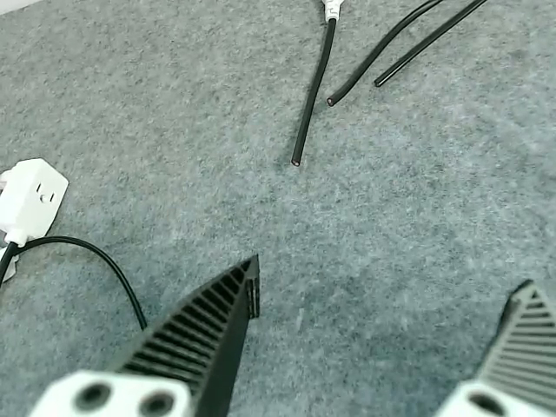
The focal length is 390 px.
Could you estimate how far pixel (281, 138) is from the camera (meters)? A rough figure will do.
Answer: 0.25 m
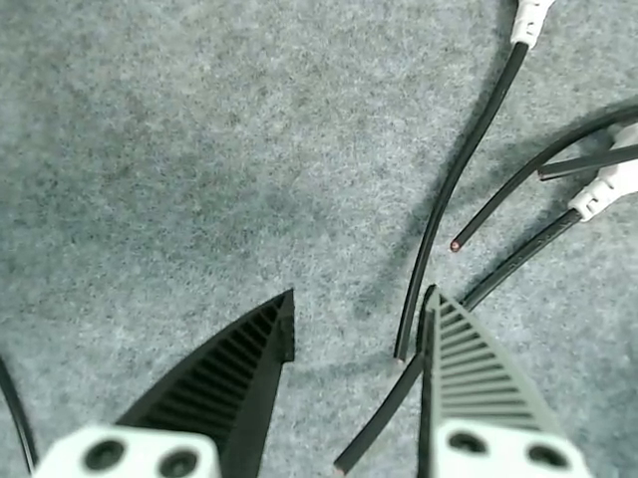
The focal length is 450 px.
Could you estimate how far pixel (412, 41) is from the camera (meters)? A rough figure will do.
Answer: 0.17 m
